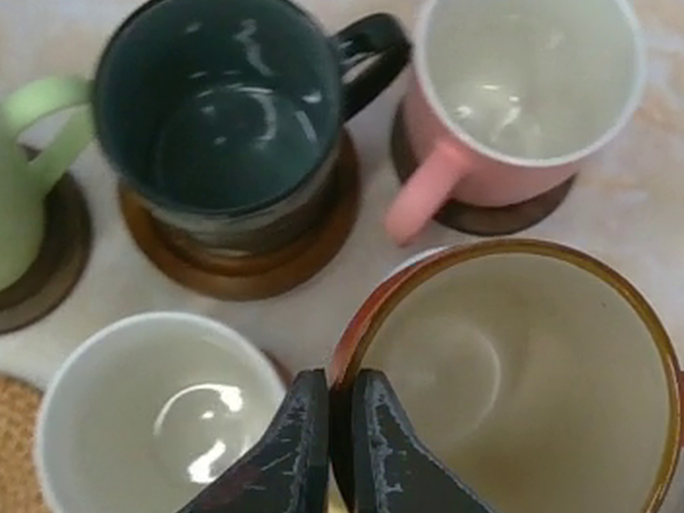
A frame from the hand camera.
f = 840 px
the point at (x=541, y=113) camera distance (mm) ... 355
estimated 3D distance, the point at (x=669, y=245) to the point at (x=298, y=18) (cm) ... 20.9
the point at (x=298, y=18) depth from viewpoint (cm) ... 30.8
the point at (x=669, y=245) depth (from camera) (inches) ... 15.5
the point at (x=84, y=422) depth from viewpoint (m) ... 0.279
